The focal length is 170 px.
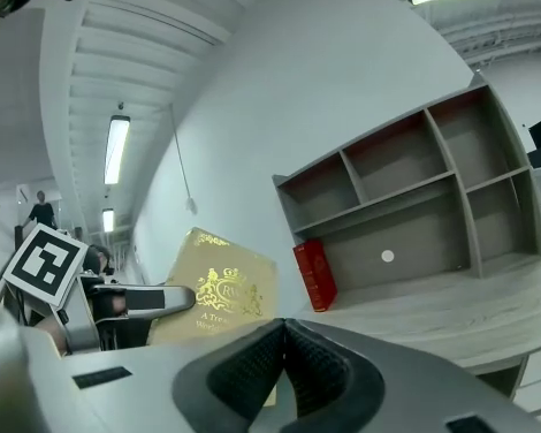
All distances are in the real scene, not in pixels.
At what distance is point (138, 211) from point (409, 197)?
3777 mm

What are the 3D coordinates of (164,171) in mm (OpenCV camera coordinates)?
(-1232, -535, 1868)

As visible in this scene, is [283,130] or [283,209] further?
[283,130]

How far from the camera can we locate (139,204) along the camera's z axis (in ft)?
9.092

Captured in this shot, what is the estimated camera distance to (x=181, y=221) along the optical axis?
5.474 feet

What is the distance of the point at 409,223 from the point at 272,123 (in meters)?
0.812

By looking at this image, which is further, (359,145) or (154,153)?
(154,153)

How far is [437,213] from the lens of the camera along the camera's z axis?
0.456 meters

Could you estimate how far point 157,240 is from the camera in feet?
7.466

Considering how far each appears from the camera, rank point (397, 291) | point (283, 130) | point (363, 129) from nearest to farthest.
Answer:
point (397, 291)
point (363, 129)
point (283, 130)

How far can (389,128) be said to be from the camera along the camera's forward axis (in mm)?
457

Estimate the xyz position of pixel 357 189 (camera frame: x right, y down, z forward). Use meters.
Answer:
(0.282, -0.093, 0.526)

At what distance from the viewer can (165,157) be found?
1.823 m

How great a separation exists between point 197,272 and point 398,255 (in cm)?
69.5

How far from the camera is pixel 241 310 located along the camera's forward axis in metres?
0.201

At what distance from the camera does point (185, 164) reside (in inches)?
59.36

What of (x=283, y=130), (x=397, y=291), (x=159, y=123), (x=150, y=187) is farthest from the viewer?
(x=150, y=187)

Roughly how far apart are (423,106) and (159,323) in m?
0.745

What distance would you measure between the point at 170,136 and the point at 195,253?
1.992 m

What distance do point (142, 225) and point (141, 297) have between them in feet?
11.357

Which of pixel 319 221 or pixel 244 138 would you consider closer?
pixel 319 221

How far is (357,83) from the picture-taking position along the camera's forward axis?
23.33 inches

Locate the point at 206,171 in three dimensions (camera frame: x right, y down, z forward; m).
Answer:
(-0.491, -0.350, 1.302)
